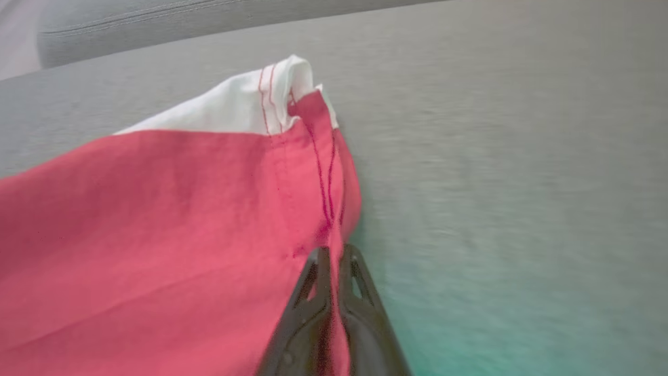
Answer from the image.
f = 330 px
At what distance from the camera does the spot at pixel [428, 22] appear? Tell me briefly.
Answer: Around 21.6 centimeters.
Which lies at the greater depth: the spot at pixel [203, 56] or the spot at pixel [400, 56]? Answer in a sentence.
Answer: That would be the spot at pixel [203, 56].
Give me the depth of the spot at pixel [639, 127]. Answer in a sentence.
Answer: The spot at pixel [639, 127] sits about 14.3 centimeters away.
How distant is the spot at pixel [639, 127] from the spot at pixel [649, 138]? Tell me briefly.
Answer: approx 0.7 centimeters
Estimate depth: the spot at pixel [649, 138]. Tell me briefly.
Answer: Approximately 13.9 centimeters.
